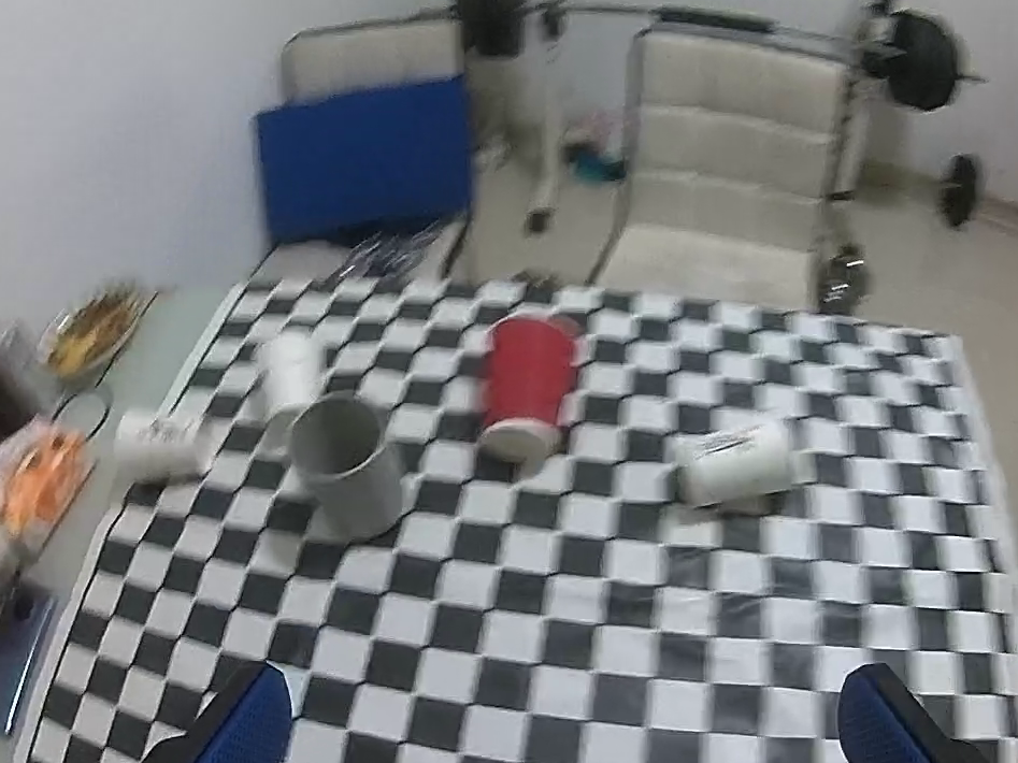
Query: How far back from the lens is the white cup at pixel 730,464? No need to be exact.
Result: The white cup at pixel 730,464 sits about 530 mm away.
Query: Now find how far the phone at pixel 14,662 is from the red cup at pixel 529,388. No need to be exact.
Result: 576 mm
Query: Quick one: is the white cup at pixel 730,464 under 80 mm wide? Return a boolean.
Result: True
Query: What distance is there between the barbell rack at pixel 880,40 and the white cup at pixel 730,464? No need to be exact.
Result: approx 1856 mm
Query: Which is at a greater distance from the camera, the barbell rack or the phone?
Result: The barbell rack, it's more distant.
Query: Could you tell me how long the white cup at pixel 730,464 is in the real world? No need to be exact.
Result: I'd say 102 mm.
Query: Need depth of the checkered tablecloth from the camera. No need to be exact.
Result: It's roughly 509 mm from the lens.
